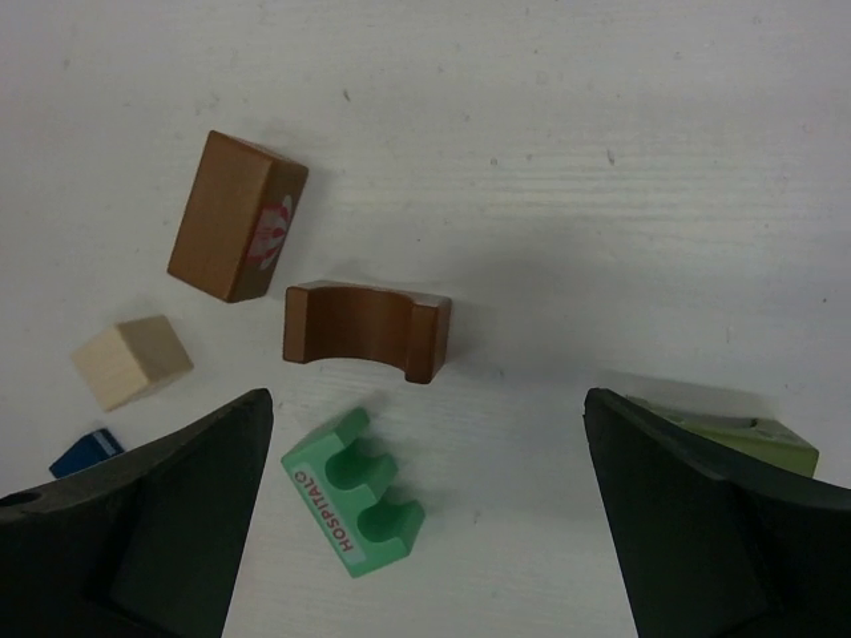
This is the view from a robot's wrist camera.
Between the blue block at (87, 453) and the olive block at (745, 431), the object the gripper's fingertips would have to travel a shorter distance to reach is the olive block.
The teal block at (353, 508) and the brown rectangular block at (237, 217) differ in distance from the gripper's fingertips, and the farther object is the brown rectangular block.
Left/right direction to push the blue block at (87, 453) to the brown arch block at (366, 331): right.
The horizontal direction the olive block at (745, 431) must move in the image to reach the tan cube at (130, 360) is left.
